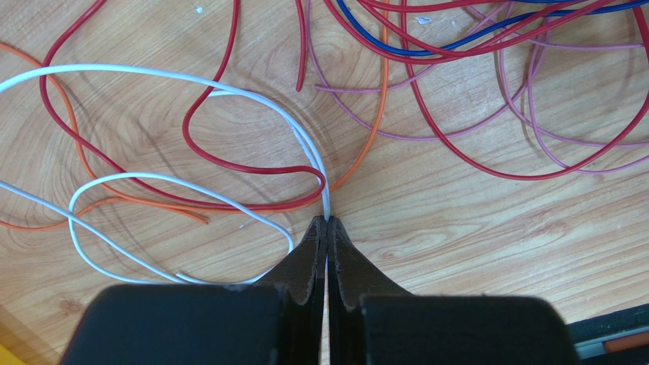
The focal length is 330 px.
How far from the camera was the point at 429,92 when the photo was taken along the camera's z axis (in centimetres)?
12.5

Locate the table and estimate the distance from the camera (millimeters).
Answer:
(472, 251), 151 millimeters

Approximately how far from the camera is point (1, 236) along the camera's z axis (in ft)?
0.576

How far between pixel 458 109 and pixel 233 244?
119 millimetres

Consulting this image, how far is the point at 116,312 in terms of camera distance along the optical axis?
0.031 m

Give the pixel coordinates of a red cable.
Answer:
[303,46]

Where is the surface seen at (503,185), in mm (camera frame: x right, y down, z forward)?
(73, 0, 137)

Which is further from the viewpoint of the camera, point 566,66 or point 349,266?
point 566,66

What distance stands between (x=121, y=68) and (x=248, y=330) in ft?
0.457

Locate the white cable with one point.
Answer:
(153,69)

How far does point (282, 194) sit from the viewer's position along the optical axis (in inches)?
5.86

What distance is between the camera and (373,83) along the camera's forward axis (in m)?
0.126

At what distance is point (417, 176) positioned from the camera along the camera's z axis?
0.457ft

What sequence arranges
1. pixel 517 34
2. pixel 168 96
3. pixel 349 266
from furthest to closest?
pixel 168 96 → pixel 517 34 → pixel 349 266

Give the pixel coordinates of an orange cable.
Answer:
[385,82]

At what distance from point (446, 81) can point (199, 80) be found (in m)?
0.095

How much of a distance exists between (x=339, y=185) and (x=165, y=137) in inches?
3.12

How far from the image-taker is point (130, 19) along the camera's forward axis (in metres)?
0.125

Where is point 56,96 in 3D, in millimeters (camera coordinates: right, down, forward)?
(-118, -39, 141)

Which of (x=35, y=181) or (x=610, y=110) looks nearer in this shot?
(x=610, y=110)

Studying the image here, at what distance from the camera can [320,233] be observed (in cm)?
12.1
